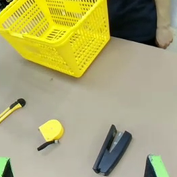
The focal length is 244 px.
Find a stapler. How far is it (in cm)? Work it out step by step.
Pixel: (111, 150)
Edges: (101, 147), (122, 157)
Size in pixels = √((122 - 101)² + (157 - 147)²) = 23 px
Physical size ≈ 5.1 cm
Depth = focal length × physical size / size in pixels = 244 × 5.1 / 23 = 54.1 cm
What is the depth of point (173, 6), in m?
2.221
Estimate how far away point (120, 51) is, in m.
0.759
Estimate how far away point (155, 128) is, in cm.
56.6
